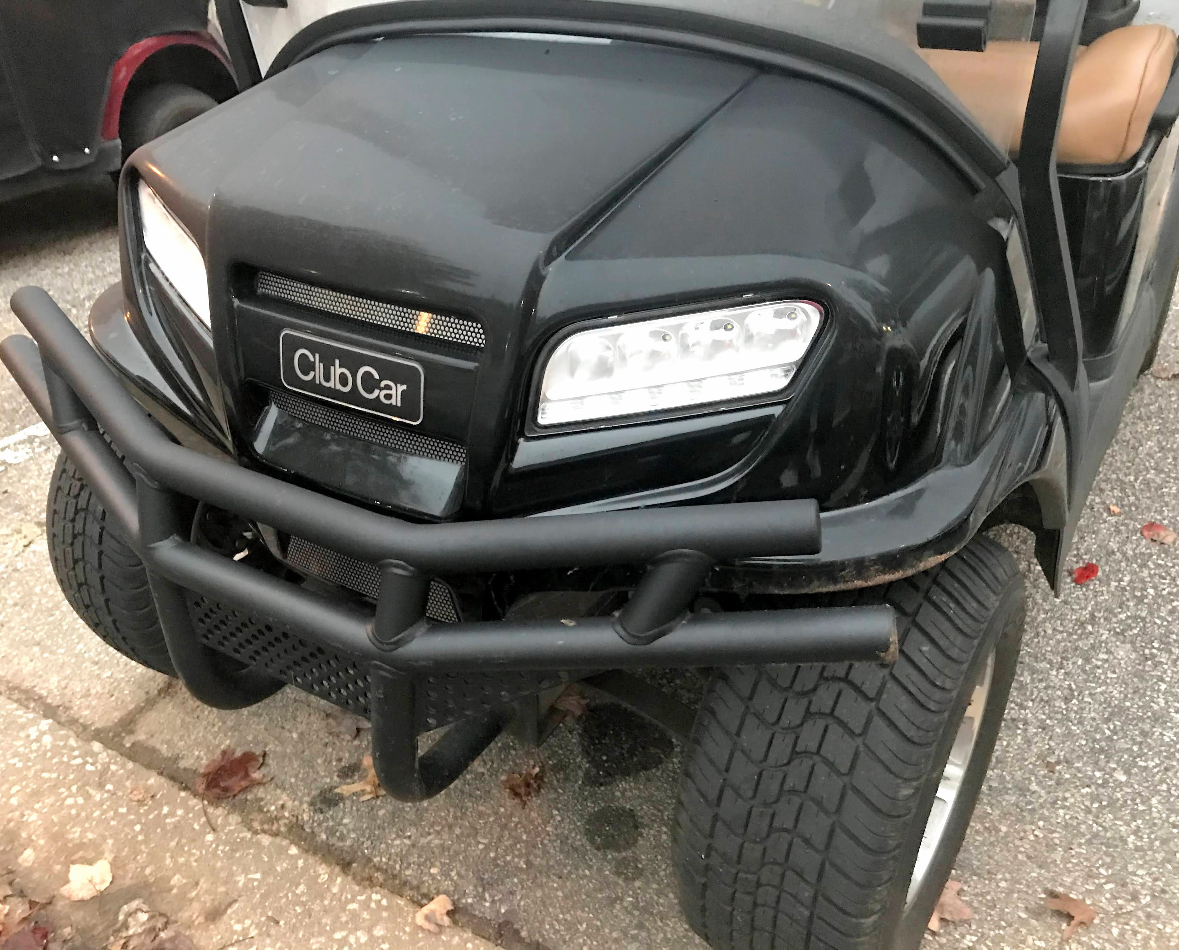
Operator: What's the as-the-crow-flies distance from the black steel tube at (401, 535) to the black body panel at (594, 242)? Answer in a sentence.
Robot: The distance from the black steel tube at (401, 535) to the black body panel at (594, 242) is 0.34 meters.
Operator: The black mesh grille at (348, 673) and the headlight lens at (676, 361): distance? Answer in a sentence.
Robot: Measured point to point, the black mesh grille at (348, 673) and the headlight lens at (676, 361) are 0.50 meters apart.
